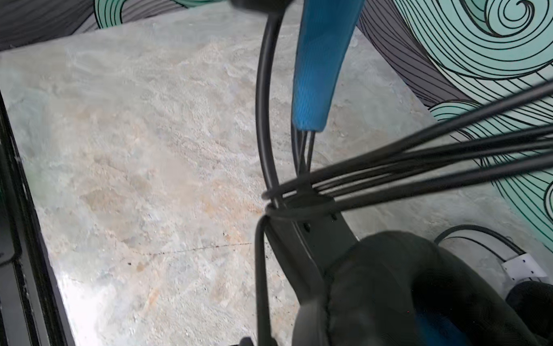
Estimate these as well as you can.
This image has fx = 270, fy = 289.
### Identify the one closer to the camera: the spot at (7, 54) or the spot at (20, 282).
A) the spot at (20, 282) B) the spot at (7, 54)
A

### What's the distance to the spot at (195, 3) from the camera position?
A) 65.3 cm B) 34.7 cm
A

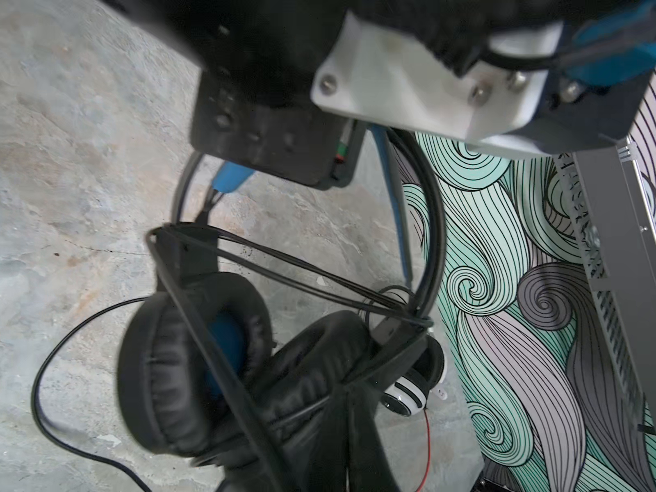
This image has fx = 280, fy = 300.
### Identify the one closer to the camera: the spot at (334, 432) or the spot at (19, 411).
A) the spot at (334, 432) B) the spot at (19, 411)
A

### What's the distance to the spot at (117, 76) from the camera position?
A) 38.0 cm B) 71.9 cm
A

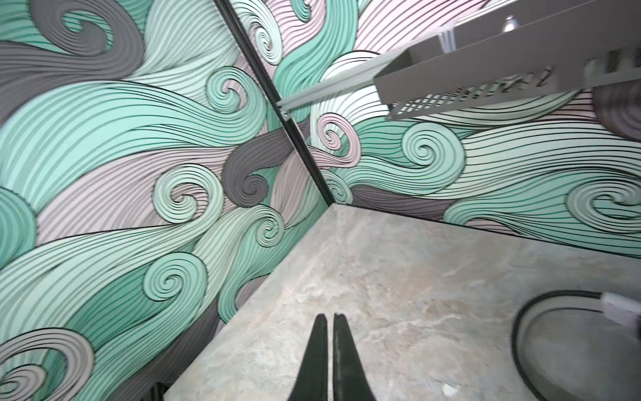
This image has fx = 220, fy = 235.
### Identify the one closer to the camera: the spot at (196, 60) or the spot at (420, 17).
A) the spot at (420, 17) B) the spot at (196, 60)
A

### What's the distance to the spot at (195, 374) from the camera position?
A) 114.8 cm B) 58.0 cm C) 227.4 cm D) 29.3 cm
B

